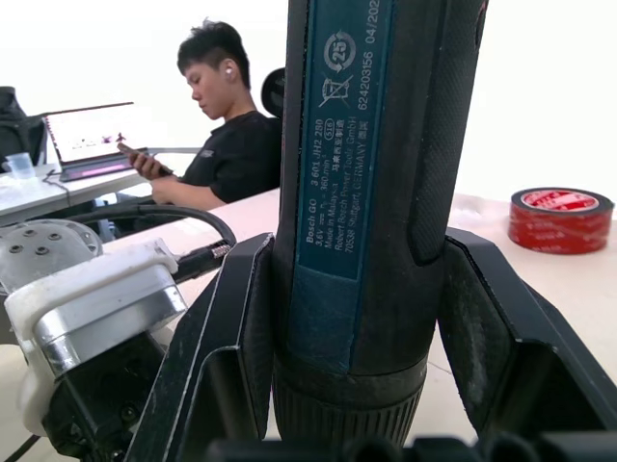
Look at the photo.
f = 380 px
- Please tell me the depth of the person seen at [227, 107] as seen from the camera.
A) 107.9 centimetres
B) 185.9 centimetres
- A
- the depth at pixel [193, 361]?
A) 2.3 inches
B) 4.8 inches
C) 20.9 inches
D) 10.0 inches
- A
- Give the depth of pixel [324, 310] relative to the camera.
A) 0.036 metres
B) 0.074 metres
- B
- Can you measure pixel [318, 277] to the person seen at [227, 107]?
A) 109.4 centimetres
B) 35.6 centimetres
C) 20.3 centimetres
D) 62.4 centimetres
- A
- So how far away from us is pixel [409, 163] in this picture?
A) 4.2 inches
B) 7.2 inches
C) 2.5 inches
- C
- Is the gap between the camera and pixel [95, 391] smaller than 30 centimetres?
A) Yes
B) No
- A
